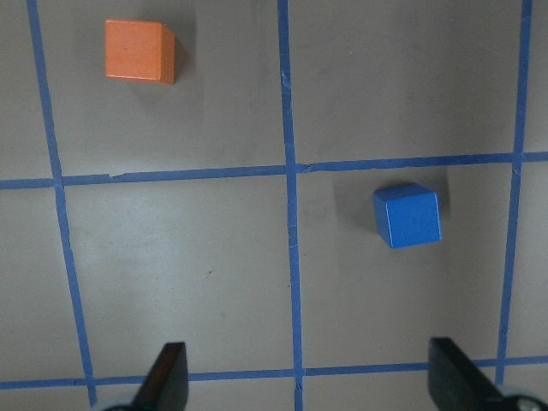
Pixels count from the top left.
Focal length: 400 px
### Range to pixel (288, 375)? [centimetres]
Close to 46.4 centimetres.

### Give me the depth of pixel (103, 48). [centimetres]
Around 38.8 centimetres.

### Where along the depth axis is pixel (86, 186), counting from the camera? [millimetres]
About 416 millimetres from the camera.

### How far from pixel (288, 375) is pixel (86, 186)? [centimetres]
approx 31.0 centimetres

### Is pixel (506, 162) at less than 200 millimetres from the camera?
No

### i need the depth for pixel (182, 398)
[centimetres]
13.8 centimetres, roughly.

